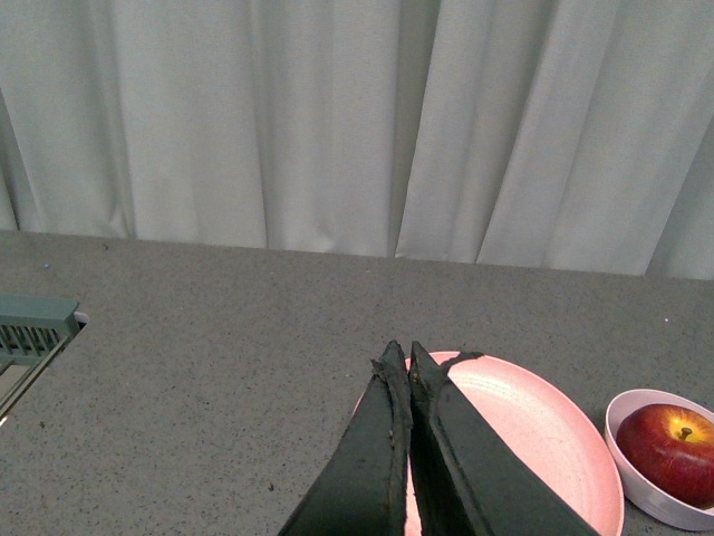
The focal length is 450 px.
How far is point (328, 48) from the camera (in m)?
0.537
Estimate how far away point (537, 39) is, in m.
0.529
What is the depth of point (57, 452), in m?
0.387
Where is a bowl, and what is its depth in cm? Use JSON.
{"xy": [658, 503], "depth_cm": 34.8}
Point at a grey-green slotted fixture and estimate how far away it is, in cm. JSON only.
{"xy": [38, 324], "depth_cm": 53.7}
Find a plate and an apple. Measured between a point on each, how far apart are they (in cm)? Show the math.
Plate: pixel (537, 419), depth: about 43.3 cm
Apple: pixel (665, 440), depth: about 35.3 cm
Offset in the image plane: about 7.2 cm
Depth offset = 43.3 - 35.3 = 8.0 cm
Straight-line distance = sqrt(offset in the image plane^2 + depth offset^2) = sqrt(7.2^2 + 8.0^2) = 10.8 cm
